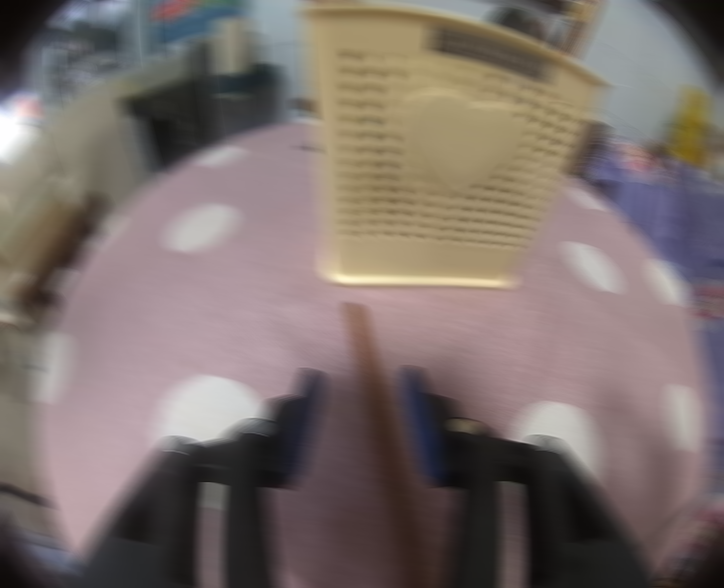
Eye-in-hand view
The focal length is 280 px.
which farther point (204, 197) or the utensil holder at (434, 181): Point (204, 197)
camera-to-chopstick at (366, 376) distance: 14 cm
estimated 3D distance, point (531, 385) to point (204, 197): 34 cm
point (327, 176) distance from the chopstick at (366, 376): 10 cm
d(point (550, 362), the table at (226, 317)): 21 cm
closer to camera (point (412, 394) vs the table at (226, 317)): Point (412, 394)
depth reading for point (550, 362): 14 cm
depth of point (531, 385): 13 cm
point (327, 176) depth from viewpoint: 12 cm
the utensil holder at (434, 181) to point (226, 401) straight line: 15 cm
